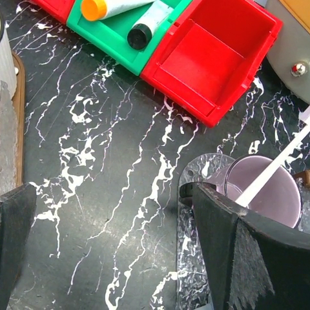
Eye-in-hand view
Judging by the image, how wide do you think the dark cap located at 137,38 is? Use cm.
About 2.7 cm, judging by the image.
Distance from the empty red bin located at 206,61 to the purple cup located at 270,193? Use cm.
That's roughly 23.1 cm.
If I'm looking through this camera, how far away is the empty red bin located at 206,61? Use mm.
Depth: 435 mm.
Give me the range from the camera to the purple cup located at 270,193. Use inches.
Approximately 12.2 in.
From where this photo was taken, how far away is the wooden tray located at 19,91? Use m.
The depth is 0.329 m.
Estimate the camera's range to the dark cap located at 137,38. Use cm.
The depth is 34.7 cm.
